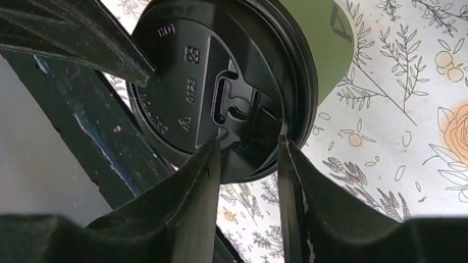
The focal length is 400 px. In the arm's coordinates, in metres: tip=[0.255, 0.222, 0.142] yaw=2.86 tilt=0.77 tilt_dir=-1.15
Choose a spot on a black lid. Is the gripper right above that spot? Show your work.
Black lid: at (235, 79)
Going straight down, the gripper lands at: (259, 140)
Error right in the picture ≈ -0.010 m
Error up in the picture ≈ 0.023 m
Picture right, in the arm's axes = (cos(yaw), sin(yaw)) = (cos(2.86), sin(2.86)) = (-0.961, 0.278)
Picture up, in the arm's axes = (-sin(yaw), cos(yaw)) = (-0.278, -0.961)
Move = error right * picture right + error up * picture up = -0.010 * (-0.961, 0.278) + 0.023 * (-0.278, -0.961) = (0.003, -0.025) m
New position = tip + move = (0.255, 0.222) + (0.003, -0.025) = (0.258, 0.197) m
Distance to move = sqrt(0.003^2 + (-0.025)^2) = 0.025 m
Lined up (within 0.02 m)? 0.025 >= 0.02, so no
